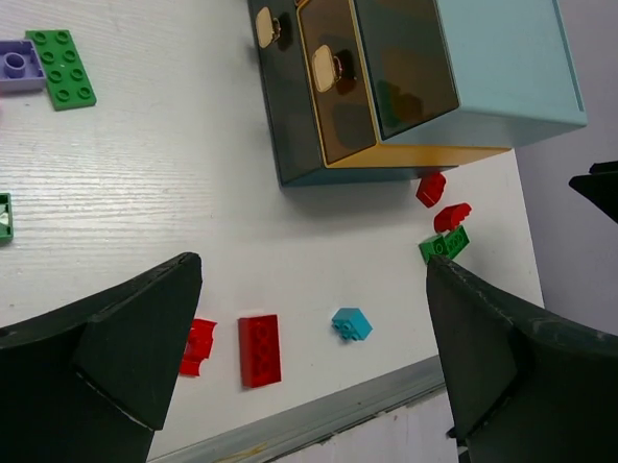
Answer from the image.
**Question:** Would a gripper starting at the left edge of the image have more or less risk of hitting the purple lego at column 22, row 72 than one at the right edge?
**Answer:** More.

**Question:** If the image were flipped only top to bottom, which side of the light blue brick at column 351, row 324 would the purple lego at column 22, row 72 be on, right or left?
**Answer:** Left.

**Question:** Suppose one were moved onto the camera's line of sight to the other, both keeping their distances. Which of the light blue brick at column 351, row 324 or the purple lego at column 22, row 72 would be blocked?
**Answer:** The light blue brick.

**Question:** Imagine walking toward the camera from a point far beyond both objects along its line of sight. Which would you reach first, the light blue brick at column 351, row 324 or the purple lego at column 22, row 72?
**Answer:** The light blue brick.

